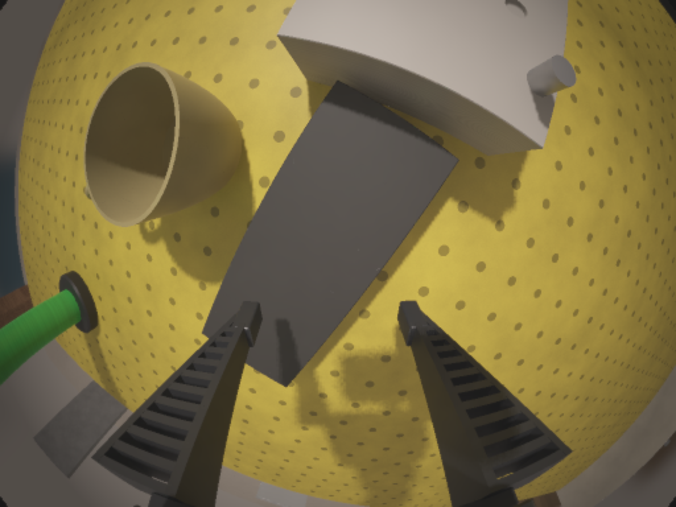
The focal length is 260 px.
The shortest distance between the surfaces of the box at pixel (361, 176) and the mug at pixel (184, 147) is 32 mm.
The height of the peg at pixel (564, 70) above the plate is 21 mm.
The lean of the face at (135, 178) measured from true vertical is 5°.
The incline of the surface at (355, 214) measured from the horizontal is 0°.
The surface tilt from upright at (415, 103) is 0°.
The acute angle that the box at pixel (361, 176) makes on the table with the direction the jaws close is 58°.
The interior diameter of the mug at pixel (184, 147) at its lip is 83 mm.
